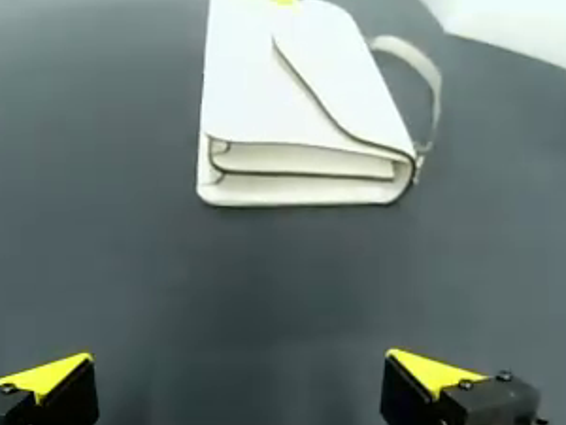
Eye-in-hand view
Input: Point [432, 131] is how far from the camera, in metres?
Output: About 0.321 metres
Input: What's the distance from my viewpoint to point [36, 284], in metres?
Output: About 0.197 metres
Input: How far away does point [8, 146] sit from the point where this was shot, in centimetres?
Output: About 25.2 centimetres
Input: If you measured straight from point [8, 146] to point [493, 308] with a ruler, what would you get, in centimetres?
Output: About 36.9 centimetres
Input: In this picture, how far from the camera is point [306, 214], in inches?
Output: About 10.1 inches
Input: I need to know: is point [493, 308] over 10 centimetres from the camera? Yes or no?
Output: Yes
